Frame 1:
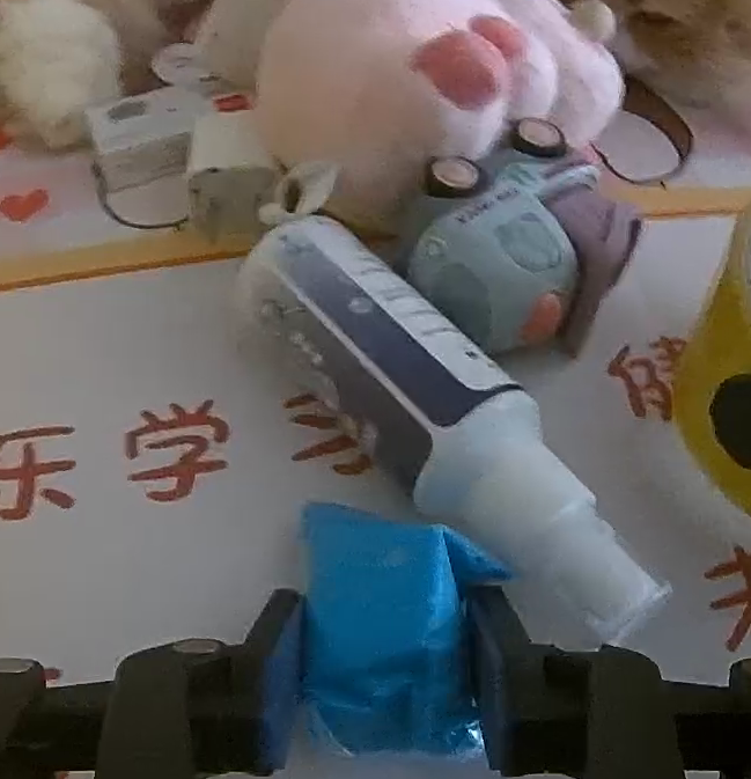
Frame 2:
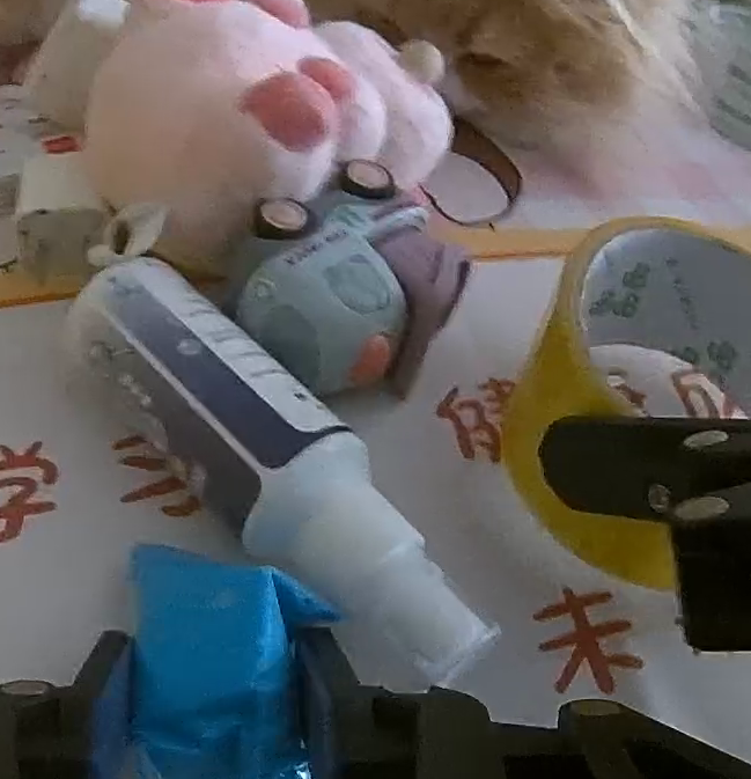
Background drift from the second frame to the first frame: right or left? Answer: Right
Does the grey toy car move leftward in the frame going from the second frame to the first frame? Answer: No
